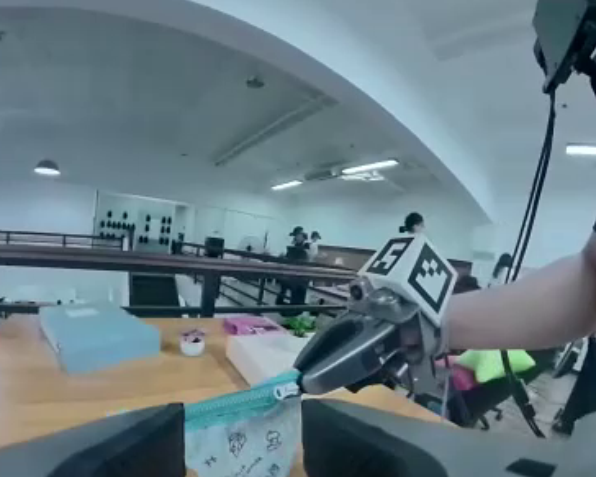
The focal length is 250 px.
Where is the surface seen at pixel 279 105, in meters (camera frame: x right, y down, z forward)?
(-0.228, -2.095, 3.798)

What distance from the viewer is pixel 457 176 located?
8.583 feet

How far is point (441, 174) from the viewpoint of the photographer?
2.651 metres

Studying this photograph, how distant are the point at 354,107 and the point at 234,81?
2.304 meters

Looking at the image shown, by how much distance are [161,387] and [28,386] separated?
26.9cm

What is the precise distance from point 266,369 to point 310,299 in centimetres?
218.4

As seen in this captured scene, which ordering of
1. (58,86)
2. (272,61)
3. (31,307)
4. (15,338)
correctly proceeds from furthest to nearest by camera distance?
(58,86), (272,61), (31,307), (15,338)

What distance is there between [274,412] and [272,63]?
63.20 inches

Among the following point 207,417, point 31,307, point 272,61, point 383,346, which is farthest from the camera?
point 272,61

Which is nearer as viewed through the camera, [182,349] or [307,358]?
[307,358]

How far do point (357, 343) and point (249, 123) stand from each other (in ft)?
15.720

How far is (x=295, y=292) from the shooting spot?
2.669 meters

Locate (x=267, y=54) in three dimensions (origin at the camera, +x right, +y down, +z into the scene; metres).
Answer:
(-0.118, -1.003, 1.232)

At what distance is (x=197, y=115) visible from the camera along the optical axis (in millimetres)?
4047

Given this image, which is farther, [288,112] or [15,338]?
[288,112]

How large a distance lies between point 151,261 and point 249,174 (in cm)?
543.5

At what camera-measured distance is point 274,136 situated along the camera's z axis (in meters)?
4.789

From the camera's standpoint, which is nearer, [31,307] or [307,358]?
[307,358]

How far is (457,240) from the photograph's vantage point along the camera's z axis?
4.599 meters

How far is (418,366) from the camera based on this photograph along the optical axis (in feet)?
0.764

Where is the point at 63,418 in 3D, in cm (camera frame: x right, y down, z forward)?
(-35.4, 27.2, 20.7)

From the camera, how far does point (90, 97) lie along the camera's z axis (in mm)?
2984

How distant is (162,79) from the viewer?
297.4cm
